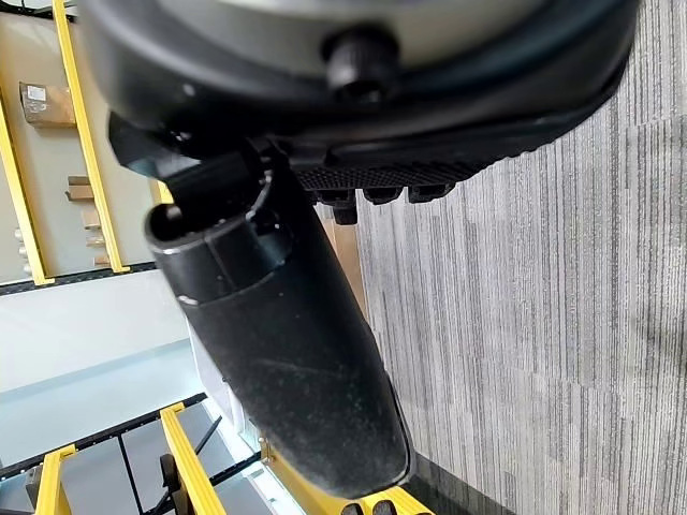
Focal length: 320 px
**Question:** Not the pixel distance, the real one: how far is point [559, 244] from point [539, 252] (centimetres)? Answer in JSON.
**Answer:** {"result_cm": 3.8}

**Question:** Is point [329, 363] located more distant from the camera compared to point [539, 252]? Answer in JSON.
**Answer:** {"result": false}

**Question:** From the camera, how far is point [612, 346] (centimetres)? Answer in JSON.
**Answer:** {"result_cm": 55.8}

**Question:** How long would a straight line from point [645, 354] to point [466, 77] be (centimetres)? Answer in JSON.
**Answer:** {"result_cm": 69.8}

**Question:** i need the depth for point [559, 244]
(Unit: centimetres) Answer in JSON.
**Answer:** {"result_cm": 59.4}

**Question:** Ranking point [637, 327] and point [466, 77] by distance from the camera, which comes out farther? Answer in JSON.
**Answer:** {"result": "point [637, 327]"}

